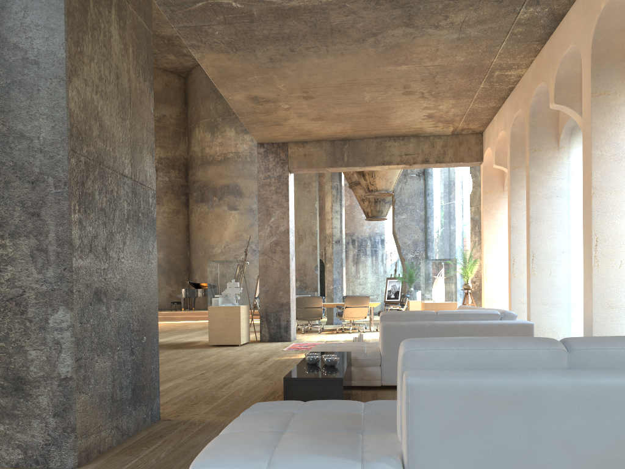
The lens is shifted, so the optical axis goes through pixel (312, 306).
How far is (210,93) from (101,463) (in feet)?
79.0

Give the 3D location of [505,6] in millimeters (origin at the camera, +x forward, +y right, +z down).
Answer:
(5572, 2007, -3122)

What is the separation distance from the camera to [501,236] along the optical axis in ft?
32.8

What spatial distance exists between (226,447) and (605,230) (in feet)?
15.5

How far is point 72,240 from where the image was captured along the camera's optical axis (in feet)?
8.99

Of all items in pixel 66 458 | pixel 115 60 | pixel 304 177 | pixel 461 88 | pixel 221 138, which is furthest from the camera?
pixel 221 138

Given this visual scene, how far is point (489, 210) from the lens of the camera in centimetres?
1002

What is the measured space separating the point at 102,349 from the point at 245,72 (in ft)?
17.4

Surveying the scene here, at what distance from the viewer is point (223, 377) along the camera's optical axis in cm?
589

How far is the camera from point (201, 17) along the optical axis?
5.70m

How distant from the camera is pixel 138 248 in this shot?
3526mm

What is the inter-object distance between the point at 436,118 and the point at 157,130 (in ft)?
62.4

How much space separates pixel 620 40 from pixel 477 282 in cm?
942

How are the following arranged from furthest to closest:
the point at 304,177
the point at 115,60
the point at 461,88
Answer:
the point at 304,177 > the point at 461,88 > the point at 115,60

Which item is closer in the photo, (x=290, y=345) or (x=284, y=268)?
(x=290, y=345)

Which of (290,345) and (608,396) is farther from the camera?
(290,345)

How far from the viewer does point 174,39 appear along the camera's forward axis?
72.6 feet

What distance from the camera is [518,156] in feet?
26.5

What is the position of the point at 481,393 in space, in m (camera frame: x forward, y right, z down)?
(1.60, 0.50, 0.26)

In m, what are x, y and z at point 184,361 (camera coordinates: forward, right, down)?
(7.37, -1.76, 0.75)

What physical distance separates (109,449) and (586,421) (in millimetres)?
2544

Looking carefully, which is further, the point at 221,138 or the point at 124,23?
the point at 221,138

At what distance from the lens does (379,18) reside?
5.78 metres
